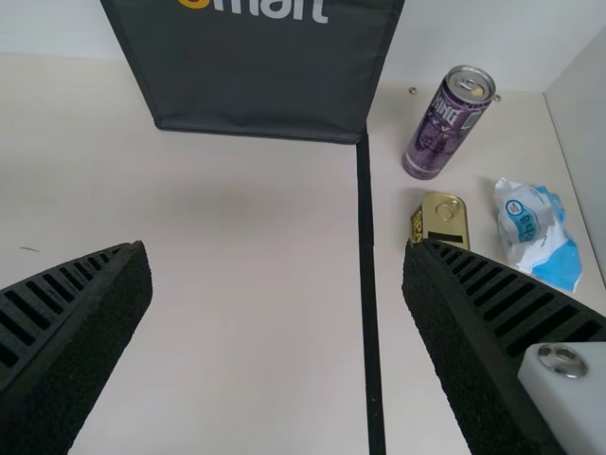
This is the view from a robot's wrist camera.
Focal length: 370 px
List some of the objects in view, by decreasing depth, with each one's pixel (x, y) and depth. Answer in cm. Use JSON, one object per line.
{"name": "gold tin can", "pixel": [439, 216], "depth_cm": 44.9}
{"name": "black fabric bin", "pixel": [298, 69], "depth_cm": 43.2}
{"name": "blue and white packet", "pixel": [535, 241], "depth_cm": 42.3}
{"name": "purple soda can", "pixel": [465, 92], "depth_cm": 39.3}

